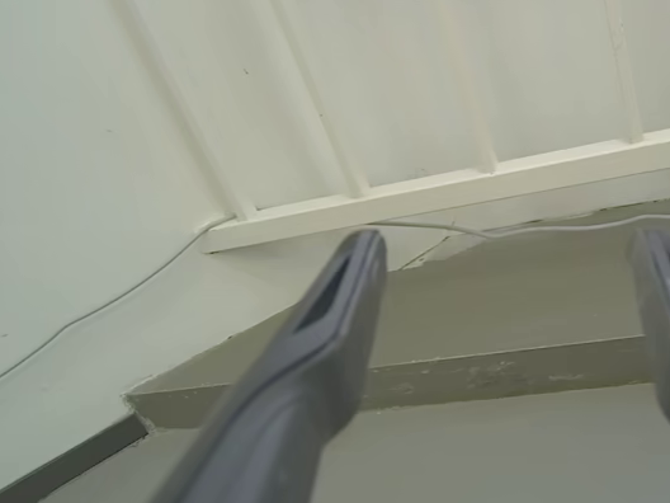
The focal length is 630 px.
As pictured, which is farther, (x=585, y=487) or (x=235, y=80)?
(x=235, y=80)

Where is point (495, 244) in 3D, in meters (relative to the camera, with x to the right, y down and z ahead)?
(0.259, -0.008, 0.987)

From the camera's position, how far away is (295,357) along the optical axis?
0.085 metres

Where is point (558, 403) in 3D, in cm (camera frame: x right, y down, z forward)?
(26.9, 18.7, 73.0)

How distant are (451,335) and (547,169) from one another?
253 mm

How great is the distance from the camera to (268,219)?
94.3cm

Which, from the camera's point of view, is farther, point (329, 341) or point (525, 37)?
point (525, 37)

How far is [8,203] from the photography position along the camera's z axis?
0.907 metres

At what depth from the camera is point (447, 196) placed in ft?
2.658

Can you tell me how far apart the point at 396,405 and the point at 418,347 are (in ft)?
0.281

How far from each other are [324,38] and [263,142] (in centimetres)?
18.6

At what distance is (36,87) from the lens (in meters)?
0.876

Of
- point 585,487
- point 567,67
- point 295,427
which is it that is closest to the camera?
point 295,427

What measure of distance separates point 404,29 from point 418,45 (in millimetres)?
32

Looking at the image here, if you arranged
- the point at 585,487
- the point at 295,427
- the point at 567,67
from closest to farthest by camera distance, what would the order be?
the point at 295,427 → the point at 585,487 → the point at 567,67

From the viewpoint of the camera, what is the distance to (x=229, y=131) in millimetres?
964

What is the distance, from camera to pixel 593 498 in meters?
0.607

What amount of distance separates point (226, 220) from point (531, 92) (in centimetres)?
50.7

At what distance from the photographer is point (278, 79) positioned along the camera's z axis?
96.8cm

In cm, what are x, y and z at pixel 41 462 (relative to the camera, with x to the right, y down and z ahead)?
(-40.6, 29.9, 102.6)

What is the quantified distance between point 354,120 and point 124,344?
0.478 metres

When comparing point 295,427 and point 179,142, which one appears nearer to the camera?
point 295,427

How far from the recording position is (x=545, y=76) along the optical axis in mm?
906
